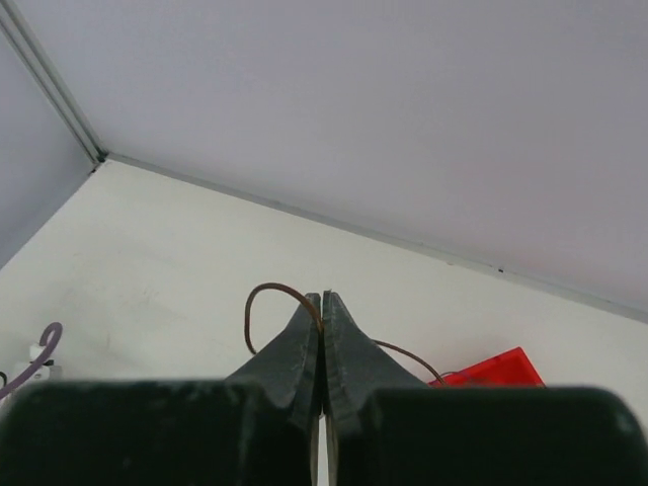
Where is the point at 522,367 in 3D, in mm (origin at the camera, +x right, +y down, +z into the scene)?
(237, 148, 516)

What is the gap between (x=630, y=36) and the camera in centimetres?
37.7

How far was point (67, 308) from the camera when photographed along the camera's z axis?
2.257 ft

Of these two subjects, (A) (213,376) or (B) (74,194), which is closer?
(A) (213,376)

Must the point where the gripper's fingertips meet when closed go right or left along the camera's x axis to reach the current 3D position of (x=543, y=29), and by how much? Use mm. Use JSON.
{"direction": "right", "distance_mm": 203}

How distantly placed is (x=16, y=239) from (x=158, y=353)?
39.9 centimetres

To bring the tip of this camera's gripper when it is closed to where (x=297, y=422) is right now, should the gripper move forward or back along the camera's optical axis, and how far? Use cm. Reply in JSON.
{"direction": "back", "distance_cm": 10.5}

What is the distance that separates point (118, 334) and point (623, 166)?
27.47 inches

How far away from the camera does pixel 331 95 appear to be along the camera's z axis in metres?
0.557

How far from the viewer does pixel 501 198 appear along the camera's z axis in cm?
57.7

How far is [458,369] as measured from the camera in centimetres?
59.5

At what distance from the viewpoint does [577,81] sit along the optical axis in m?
0.423

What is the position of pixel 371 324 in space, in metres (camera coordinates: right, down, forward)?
(0.069, 0.120, 0.641)

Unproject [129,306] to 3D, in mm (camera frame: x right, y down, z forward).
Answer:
(-305, 99, 683)

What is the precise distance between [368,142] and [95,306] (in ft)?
1.609

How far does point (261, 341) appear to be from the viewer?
0.635 metres

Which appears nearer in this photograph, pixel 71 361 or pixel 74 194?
pixel 71 361

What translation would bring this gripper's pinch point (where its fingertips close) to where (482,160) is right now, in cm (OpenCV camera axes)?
(19.7, -12.1, 39.1)

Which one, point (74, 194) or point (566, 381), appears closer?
point (566, 381)

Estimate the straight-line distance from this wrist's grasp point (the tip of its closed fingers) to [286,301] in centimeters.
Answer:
53.0

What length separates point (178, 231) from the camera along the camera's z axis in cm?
76.6

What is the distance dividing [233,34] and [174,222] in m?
0.357

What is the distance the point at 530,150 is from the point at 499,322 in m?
0.257

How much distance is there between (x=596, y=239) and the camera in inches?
22.37

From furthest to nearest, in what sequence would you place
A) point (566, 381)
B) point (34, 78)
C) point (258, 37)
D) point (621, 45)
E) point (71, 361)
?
point (34, 78), point (71, 361), point (566, 381), point (258, 37), point (621, 45)

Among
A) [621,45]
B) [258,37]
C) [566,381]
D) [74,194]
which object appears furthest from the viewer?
[74,194]

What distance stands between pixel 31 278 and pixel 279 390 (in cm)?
81.3
